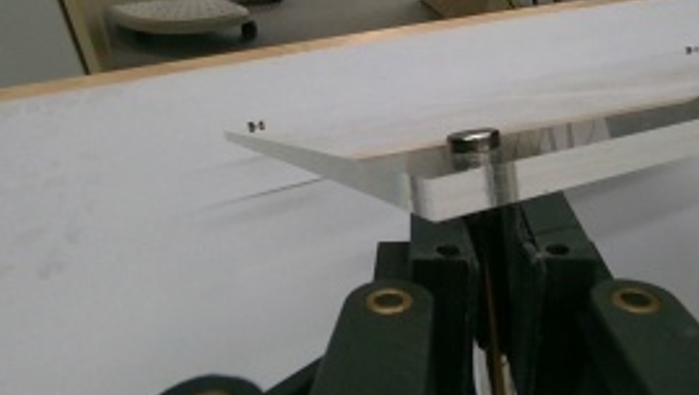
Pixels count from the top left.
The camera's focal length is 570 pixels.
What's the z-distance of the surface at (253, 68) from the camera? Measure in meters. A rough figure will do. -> 0.44 meters.
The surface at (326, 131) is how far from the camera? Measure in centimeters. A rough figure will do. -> 36 centimeters.
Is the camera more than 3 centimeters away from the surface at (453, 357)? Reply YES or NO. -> YES.
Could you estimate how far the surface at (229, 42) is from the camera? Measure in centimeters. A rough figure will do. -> 189 centimeters.
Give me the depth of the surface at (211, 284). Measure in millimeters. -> 271 millimeters.
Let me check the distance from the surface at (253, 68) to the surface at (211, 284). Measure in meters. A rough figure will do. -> 0.22 meters.
